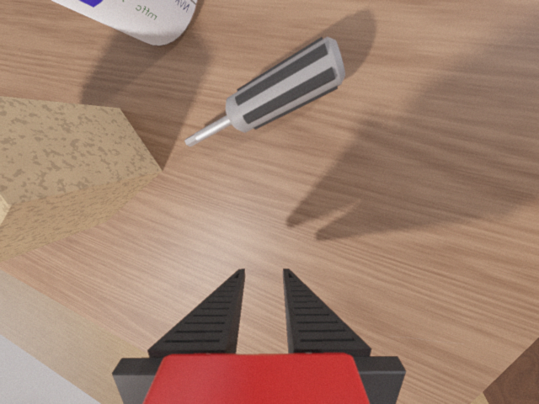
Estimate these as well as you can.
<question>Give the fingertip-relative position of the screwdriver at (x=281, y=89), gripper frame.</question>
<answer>Move the gripper 1.0 centimeters to the right, 11.1 centimeters up and 0.3 centimeters forward.</answer>
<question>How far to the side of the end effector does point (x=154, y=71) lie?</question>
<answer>I'd say 8.0 centimeters to the left.</answer>
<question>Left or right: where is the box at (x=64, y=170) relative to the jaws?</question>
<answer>It's left for the box at (x=64, y=170).</answer>
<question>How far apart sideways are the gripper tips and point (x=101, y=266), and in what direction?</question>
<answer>Close to 20.3 centimeters to the left.</answer>
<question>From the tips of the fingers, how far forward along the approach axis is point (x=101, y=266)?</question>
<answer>Looks like 9.8 centimeters.</answer>
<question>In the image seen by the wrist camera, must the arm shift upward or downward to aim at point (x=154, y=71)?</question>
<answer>Up, in the image.</answer>
